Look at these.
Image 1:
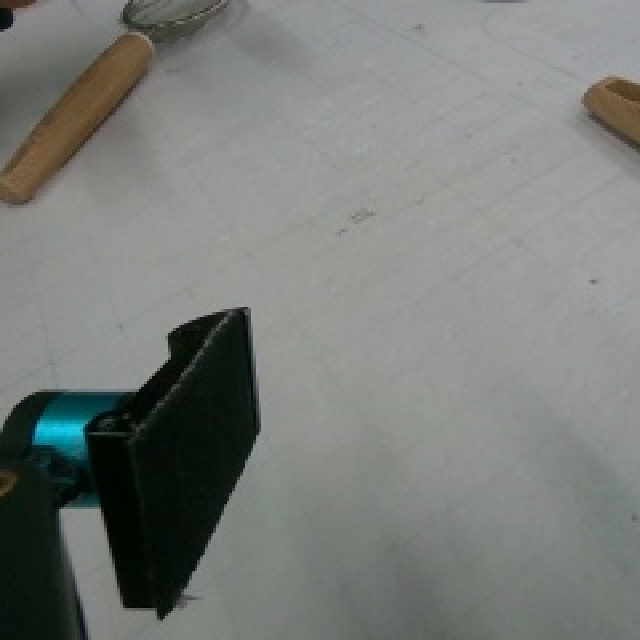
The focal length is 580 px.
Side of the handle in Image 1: left.
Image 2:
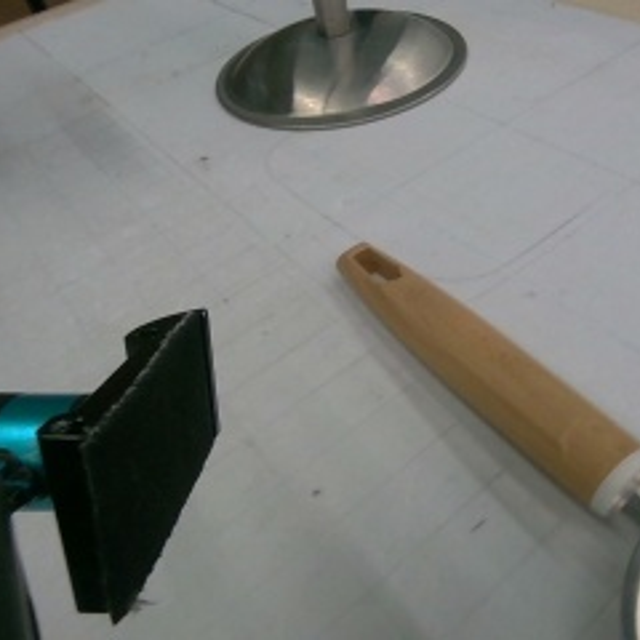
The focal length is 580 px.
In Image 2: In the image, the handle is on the right.
